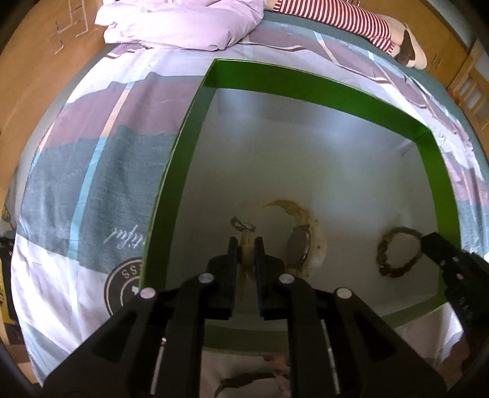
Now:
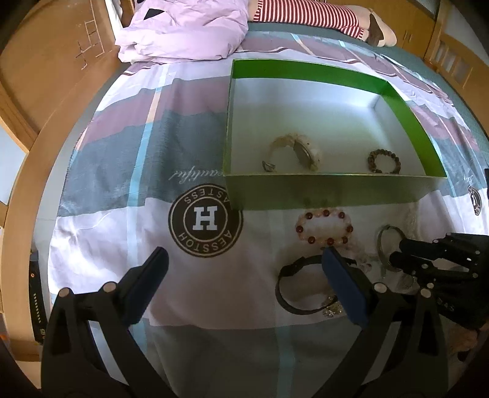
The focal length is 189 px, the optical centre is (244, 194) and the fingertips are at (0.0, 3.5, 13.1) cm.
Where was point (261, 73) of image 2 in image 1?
[254, 84]
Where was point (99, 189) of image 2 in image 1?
[46, 220]
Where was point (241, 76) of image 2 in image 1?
[222, 86]
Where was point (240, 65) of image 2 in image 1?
[225, 68]
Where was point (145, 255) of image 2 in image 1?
[83, 331]
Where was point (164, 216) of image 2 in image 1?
[99, 290]
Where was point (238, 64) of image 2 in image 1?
[222, 66]
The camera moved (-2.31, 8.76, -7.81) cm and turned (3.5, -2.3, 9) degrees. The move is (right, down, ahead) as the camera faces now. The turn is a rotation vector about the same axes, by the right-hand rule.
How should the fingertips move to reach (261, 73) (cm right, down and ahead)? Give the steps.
In image 1: (254, 84)
Lens distortion: too large to triangulate
Depth: about 24.5 cm
Right of the camera: about 2.6 cm
Down from the camera: about -18.6 cm
From the fingertips = (right, down, depth) - fingertips = (2.6, -18.6, 24.5) - (0.0, 3.5, 13.1) = (2.6, -22.1, 11.4) cm
Between the fingers? no
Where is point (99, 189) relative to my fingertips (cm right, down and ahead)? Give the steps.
In image 1: (46, 220)
Lens distortion: too large to triangulate
Depth: about 22.1 cm
Right of the camera: about -21.7 cm
Down from the camera: about -0.8 cm
From the fingertips = (right, down, depth) - fingertips = (-21.7, -0.8, 22.1) - (0.0, 3.5, 13.1) = (-21.7, -4.3, 9.0) cm
Between the fingers? no
